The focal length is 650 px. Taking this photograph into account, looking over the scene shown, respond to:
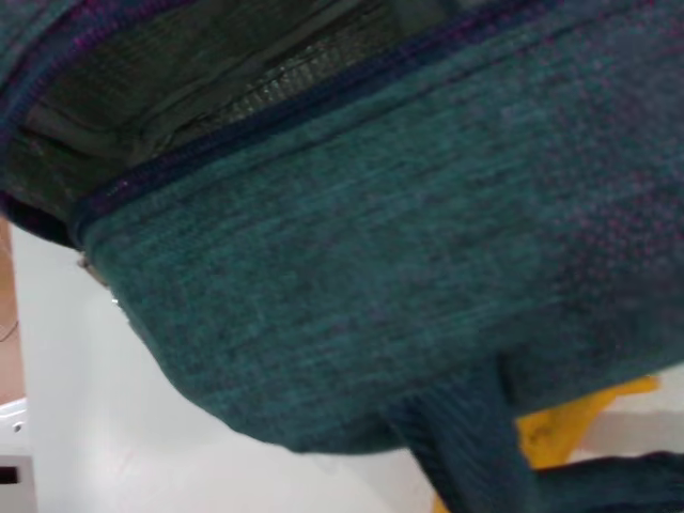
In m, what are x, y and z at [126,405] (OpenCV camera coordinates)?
(-0.104, 0.068, 0.304)

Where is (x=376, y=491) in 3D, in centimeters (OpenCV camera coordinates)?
(1.2, 9.7, 27.3)

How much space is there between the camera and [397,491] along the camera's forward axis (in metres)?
0.272

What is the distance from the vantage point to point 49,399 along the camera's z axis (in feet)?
1.024

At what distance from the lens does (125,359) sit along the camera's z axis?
0.310 m

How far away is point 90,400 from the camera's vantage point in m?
0.308

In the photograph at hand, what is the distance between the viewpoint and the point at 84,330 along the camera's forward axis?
317 millimetres

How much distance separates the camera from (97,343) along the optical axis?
31.4 cm

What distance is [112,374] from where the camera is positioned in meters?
0.309

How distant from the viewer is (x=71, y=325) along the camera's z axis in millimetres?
319

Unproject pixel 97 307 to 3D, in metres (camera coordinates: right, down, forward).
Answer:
(-0.123, 0.024, 0.319)

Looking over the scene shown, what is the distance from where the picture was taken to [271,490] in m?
0.280
